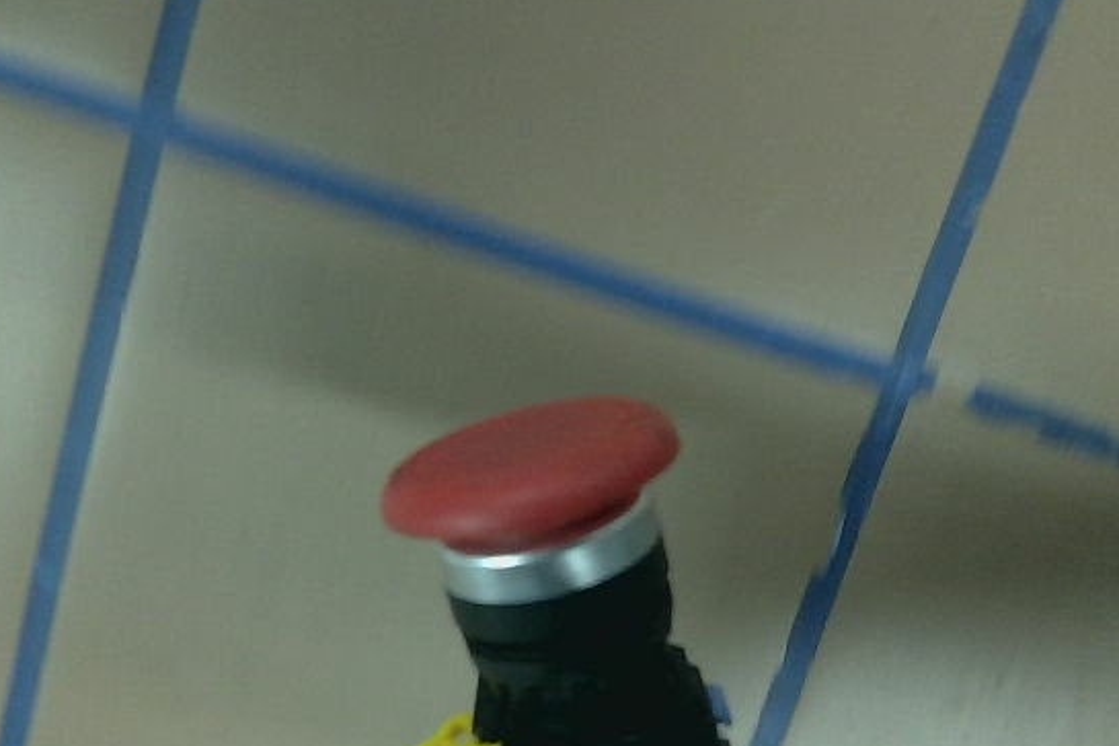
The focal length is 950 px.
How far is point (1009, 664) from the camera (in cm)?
31.1
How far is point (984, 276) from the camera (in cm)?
29.7
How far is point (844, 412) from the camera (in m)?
0.30
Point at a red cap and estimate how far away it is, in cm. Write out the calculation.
Pixel: (538, 475)
Edge pixels: (387, 521), (675, 438)
Apparent span = sqrt((675 - 387)**2 + (521 - 438)**2) = 300 px
Physical span ~ 4.6 cm
Distance from the camera = focal length * physical span / apparent span = 950 * 4.6 / 300 = 14.6 cm
